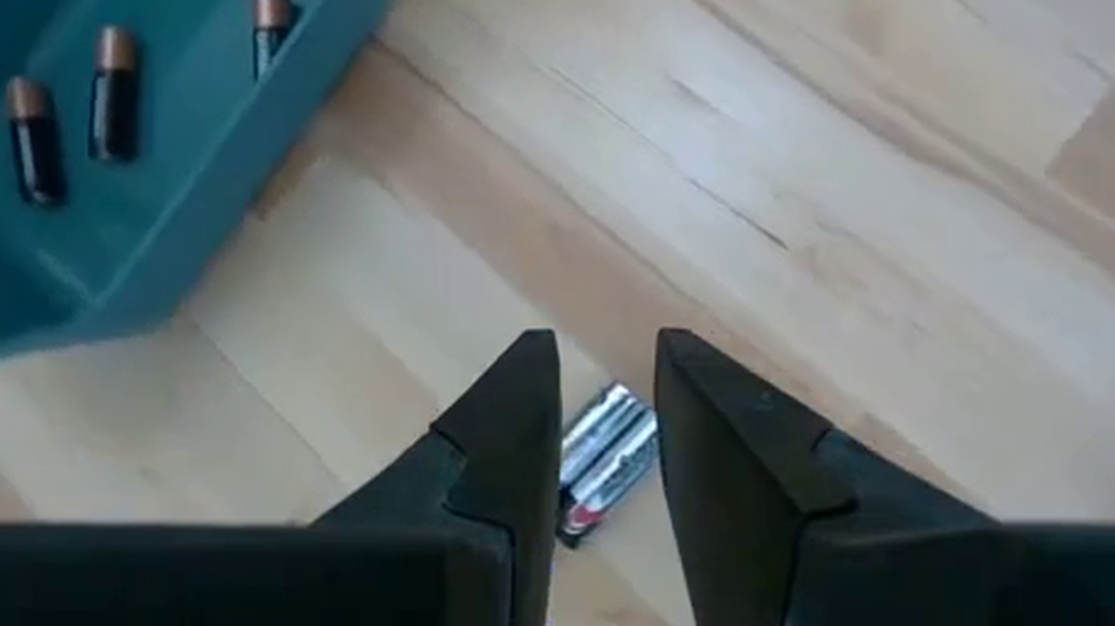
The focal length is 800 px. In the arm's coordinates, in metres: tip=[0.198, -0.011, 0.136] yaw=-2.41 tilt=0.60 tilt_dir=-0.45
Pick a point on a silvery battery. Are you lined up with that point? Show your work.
Silvery battery: at (626, 461)
Where the gripper would land if lowered vertically: (677, 380)
Offset right in the image ~ -0.016 m
Offset up in the image ~ -0.025 m
Image right, in the arm's axes = (cos(yaw), sin(yaw)) = (cos(-2.41), sin(-2.41)) = (-0.744, -0.668)
Image up, in the arm's axes = (-sin(yaw), cos(yaw)) = (0.668, -0.744)
Move = offset right * image right + offset up * image up = -0.016 * (-0.744, -0.668) + (-0.025) * (0.668, -0.744) = (-0.005, 0.029) m
Target = tip + move = (0.198, -0.011) + (-0.005, 0.029) = (0.193, 0.018) m
Length of the move = sqrt((-0.005)**2 + 0.029**2) = 0.029 m
Lined up (within 0.02 m)? 0.029 >= 0.02, so no
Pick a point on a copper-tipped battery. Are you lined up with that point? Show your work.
Copper-tipped battery: at (32, 120)
Where the gripper would land if lowered vertically: (677, 380)
Offset right in the image ~ -0.237 m
Offset up in the image ~ 0.095 m
Image right, in the arm's axes = (cos(yaw), sin(yaw)) = (cos(-2.41), sin(-2.41)) = (-0.744, -0.668)
Image up, in the arm's axes = (-sin(yaw), cos(yaw)) = (0.668, -0.744)
Move = offset right * image right + offset up * image up = -0.237 * (-0.744, -0.668) + 0.095 * (0.668, -0.744) = (0.240, 0.088) m
Target = tip + move = (0.198, -0.011) + (0.240, 0.088) = (0.438, 0.077) m
Length of the move = sqrt(0.240**2 + 0.088**2) = 0.256 m
Lined up (within 0.02 m)? 0.256 >= 0.02, so no
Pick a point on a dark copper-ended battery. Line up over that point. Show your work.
Dark copper-ended battery: at (276, 3)
Where the gripper would land if lowered vertically: (677, 380)
Offset right in the image ~ -0.136 m
Offset up in the image ~ 0.131 m
Image right, in the arm's axes = (cos(yaw), sin(yaw)) = (cos(-2.41), sin(-2.41)) = (-0.744, -0.668)
Image up, in the arm's axes = (-sin(yaw), cos(yaw)) = (0.668, -0.744)
Move = offset right * image right + offset up * image up = -0.136 * (-0.744, -0.668) + 0.131 * (0.668, -0.744) = (0.189, -0.007) m
Target = tip + move = (0.198, -0.011) + (0.189, -0.007) = (0.387, -0.018) m
Length of the move = sqrt(0.189**2 + (-0.007)**2) = 0.189 m
Lined up to begin with (within 0.02 m)? 0.189 >= 0.02, so no
